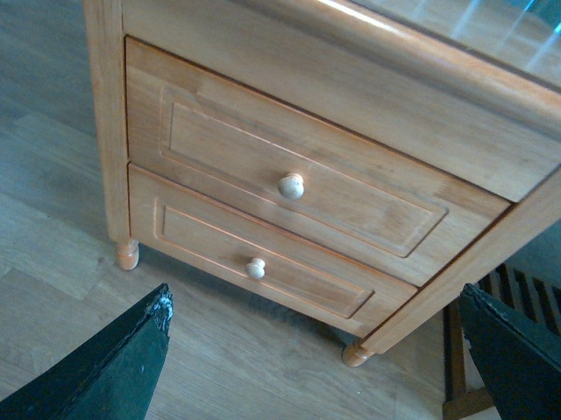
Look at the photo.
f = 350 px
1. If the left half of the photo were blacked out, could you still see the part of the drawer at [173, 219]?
no
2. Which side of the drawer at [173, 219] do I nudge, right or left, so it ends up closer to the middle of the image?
left
